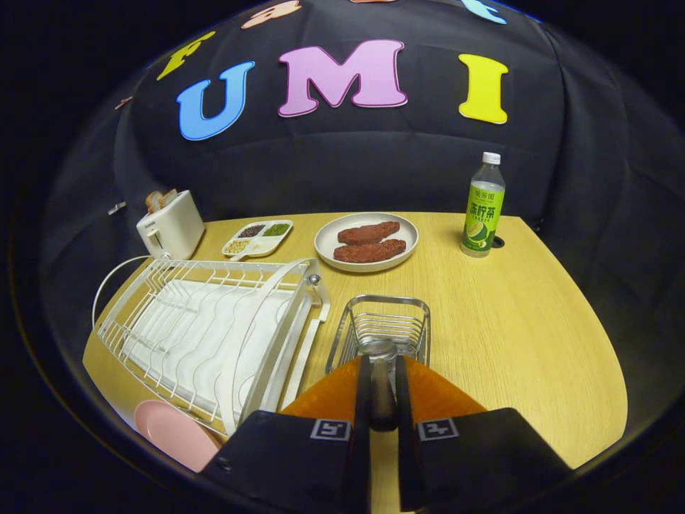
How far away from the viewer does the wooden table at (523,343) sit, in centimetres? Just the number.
21.1
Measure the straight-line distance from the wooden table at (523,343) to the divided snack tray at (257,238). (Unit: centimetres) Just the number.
56.0
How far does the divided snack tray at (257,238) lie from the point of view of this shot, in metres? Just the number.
0.529
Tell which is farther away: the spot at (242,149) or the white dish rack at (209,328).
spot at (242,149)
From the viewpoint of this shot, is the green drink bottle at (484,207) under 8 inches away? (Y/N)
N.
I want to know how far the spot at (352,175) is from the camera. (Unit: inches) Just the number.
24.1
